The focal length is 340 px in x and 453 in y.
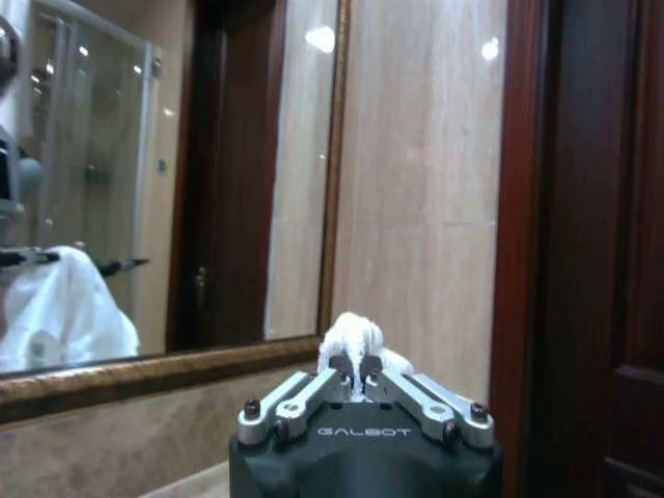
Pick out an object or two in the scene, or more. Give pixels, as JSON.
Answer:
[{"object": "towel", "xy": [350, 337]}]

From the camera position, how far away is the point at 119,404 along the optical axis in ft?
1.713

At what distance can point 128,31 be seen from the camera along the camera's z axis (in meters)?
1.973

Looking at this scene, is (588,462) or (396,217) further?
(396,217)

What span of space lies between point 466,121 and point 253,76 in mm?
1020

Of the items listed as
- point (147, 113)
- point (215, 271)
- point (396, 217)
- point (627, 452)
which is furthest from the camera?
point (147, 113)

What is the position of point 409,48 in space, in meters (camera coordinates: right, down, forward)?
(0.189, -0.402, 0.882)

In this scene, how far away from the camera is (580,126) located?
2.284 ft

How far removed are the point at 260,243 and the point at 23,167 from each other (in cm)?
75.3

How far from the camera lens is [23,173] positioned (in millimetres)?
1065

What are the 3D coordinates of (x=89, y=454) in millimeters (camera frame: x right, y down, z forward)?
(-362, 222, 491)

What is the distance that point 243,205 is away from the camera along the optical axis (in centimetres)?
144.7

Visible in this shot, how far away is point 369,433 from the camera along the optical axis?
12.1 centimetres

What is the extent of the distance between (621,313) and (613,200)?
0.163 m

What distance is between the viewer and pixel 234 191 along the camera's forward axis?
4.907 ft

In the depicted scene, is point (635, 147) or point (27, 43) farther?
point (27, 43)

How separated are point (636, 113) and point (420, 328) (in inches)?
20.55

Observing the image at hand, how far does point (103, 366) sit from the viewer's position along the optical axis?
49.7 centimetres
